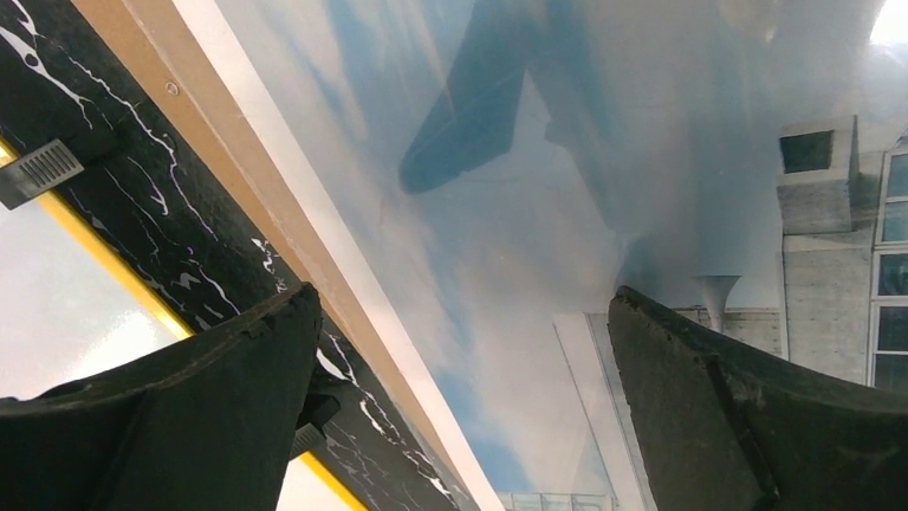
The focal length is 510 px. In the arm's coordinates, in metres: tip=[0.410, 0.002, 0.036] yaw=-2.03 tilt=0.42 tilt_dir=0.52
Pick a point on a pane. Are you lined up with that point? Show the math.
Pane: at (903, 372)
Going straight down, the gripper lands at: (482, 259)
Error right in the picture ≈ 0.116 m
Error up in the picture ≈ -0.004 m
Picture right, in the arm's axes = (cos(yaw), sin(yaw)) = (cos(-2.03), sin(-2.03)) = (-0.443, -0.896)
Picture up, in the arm's axes = (-sin(yaw), cos(yaw)) = (0.896, -0.443)
Move = error right × picture right + error up × picture up = 0.116 × (-0.443, -0.896) + (-0.004) × (0.896, -0.443) = (-0.055, -0.102) m
Goal = tip + move = (0.410, 0.002) + (-0.055, -0.102) = (0.355, -0.100) m
Distance to move = √((-0.055)² + (-0.102)²) = 0.116 m
Lined up (within 0.02 m)? 0.116 ≥ 0.02, so no
